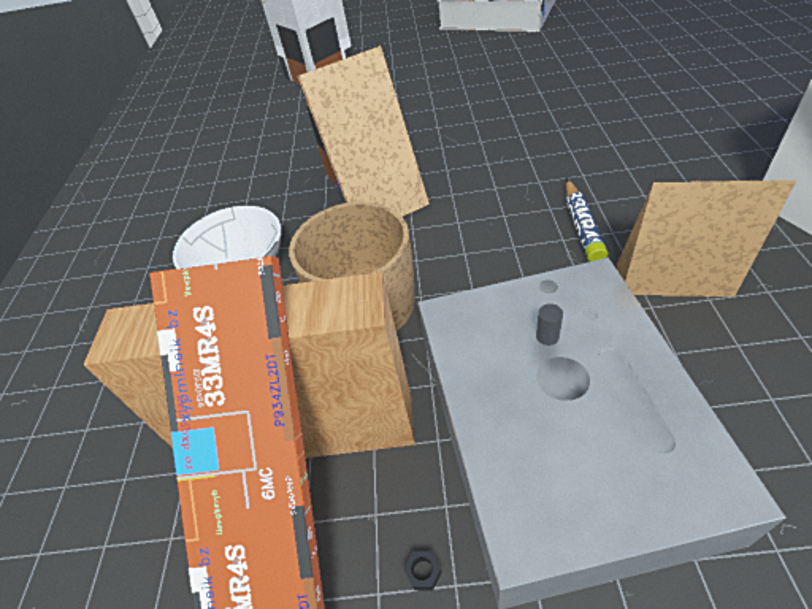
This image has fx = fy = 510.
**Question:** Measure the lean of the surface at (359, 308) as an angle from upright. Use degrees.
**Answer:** 90°

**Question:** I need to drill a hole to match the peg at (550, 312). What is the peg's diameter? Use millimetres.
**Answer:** 13 millimetres

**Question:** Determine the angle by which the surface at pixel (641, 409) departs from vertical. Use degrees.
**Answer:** 89°

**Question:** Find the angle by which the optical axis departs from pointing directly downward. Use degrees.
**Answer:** 41°

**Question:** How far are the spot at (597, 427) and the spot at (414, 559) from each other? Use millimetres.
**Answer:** 111 millimetres

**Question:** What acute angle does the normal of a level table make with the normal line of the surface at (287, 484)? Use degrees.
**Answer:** 41°

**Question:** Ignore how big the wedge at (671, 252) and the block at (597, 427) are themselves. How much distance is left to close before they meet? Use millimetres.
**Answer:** 17 millimetres

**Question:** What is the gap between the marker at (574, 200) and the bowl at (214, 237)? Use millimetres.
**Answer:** 228 millimetres

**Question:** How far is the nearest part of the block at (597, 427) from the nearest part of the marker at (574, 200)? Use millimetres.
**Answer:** 35 millimetres

